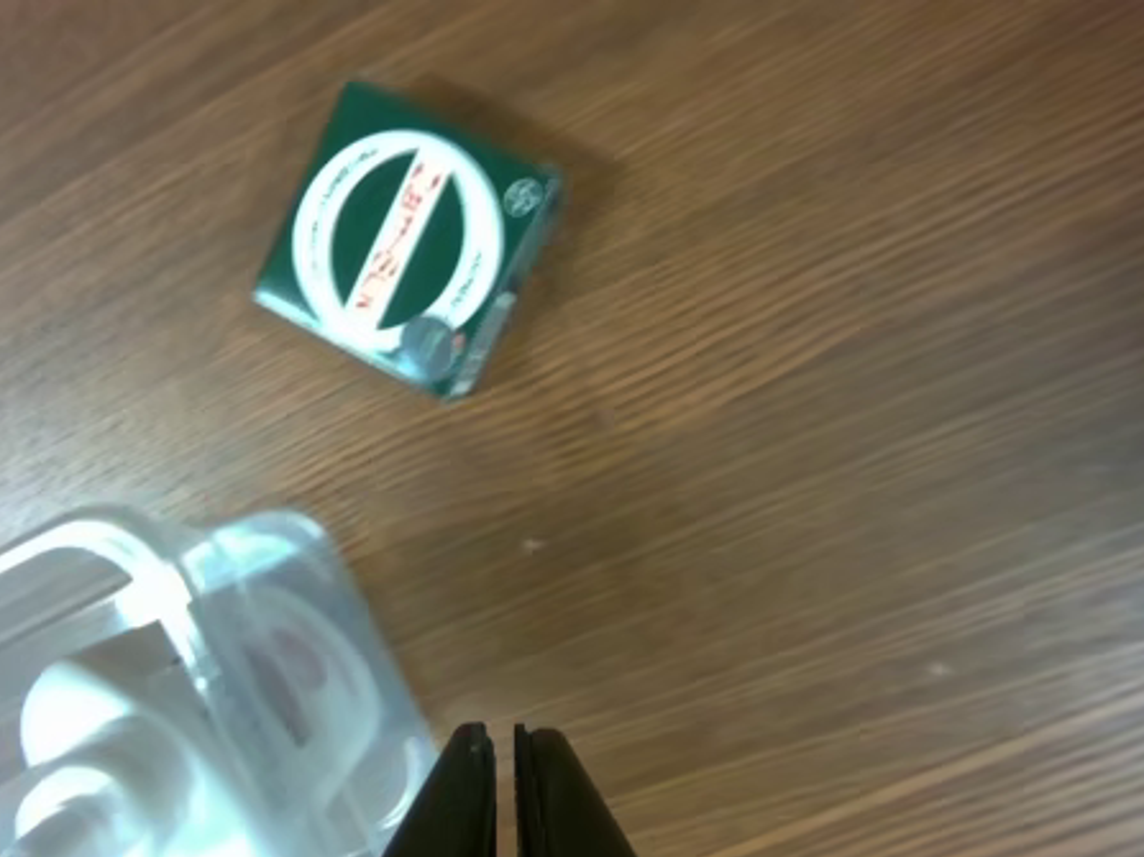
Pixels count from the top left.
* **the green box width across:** 2.5 inches
